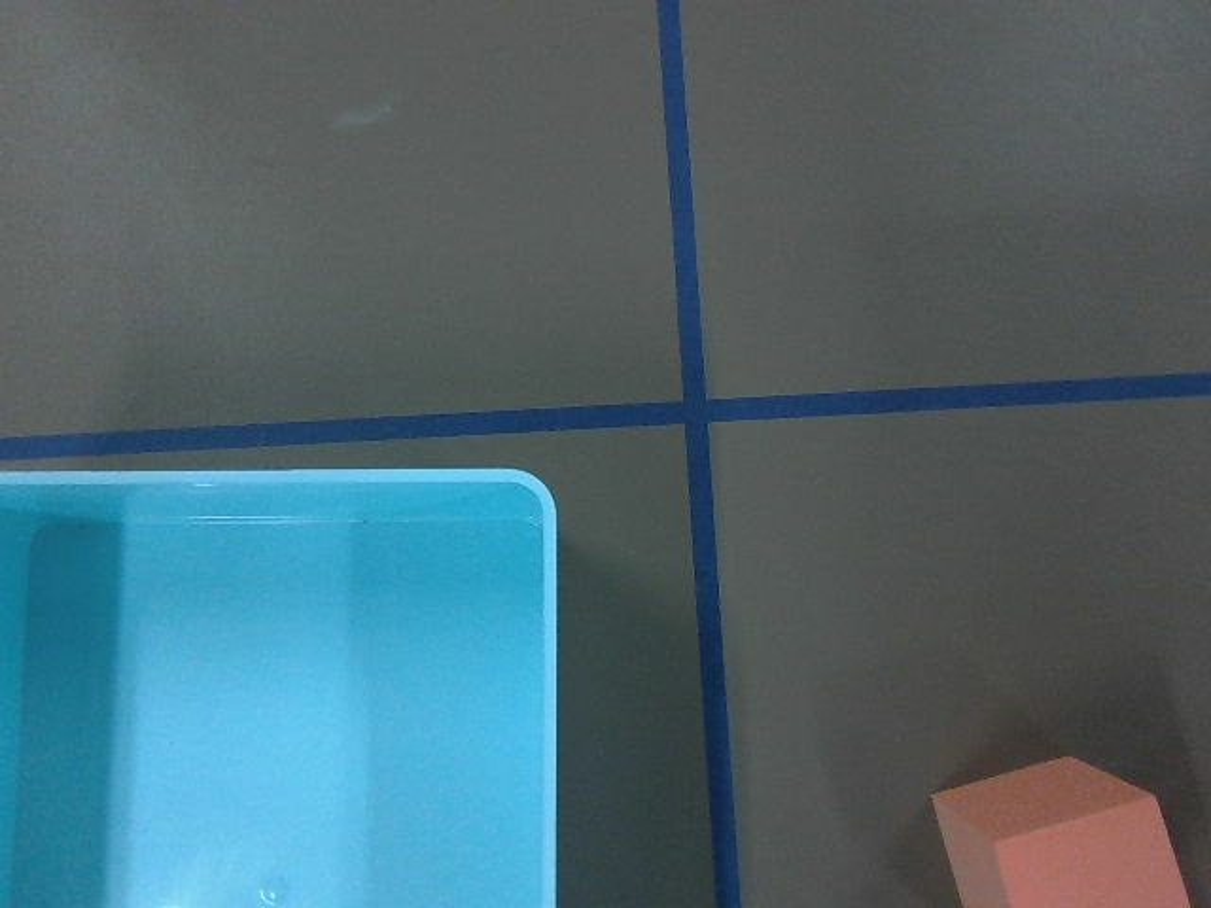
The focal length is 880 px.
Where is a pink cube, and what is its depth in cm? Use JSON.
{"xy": [1056, 833], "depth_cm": 31.3}
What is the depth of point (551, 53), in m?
0.407
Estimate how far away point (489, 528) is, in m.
0.383
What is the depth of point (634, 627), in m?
0.380
